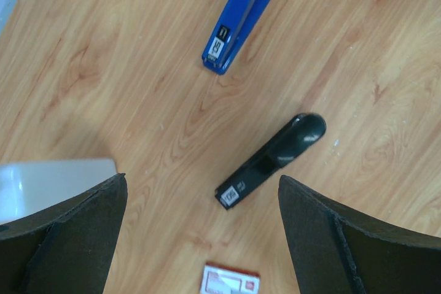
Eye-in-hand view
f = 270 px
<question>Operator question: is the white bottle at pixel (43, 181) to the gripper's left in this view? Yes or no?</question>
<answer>Yes</answer>
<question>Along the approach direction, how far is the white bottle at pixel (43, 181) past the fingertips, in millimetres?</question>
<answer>42 millimetres</answer>
